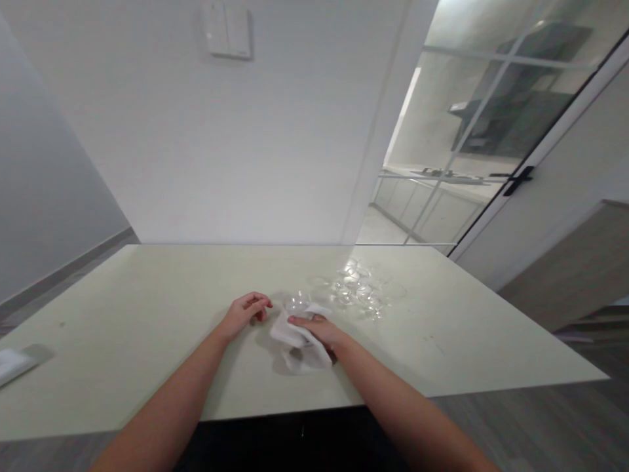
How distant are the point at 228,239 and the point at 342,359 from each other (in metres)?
0.623

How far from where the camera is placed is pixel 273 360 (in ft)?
1.268

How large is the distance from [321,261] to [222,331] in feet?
1.327

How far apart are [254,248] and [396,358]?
1.965 ft

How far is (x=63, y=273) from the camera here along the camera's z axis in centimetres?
164.3

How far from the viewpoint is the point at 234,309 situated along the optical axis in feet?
1.352

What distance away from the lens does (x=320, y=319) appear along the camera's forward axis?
417mm

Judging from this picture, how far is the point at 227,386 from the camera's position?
1.165 ft

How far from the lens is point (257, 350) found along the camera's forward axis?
0.401 metres

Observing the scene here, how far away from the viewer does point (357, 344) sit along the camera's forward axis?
1.312 feet

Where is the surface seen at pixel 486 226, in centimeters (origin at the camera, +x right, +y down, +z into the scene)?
(93.0, -6.4, 117.4)

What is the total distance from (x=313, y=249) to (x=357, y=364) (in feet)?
1.575

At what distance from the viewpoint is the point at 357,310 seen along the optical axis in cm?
54.2

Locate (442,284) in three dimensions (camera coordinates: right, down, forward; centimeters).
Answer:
(41.7, 21.3, 69.2)

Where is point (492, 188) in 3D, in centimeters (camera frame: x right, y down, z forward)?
(151.1, -52.9, 186.3)

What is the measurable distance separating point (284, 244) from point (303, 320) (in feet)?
1.508

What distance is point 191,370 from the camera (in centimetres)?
32.3

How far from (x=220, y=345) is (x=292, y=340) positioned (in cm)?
13.3
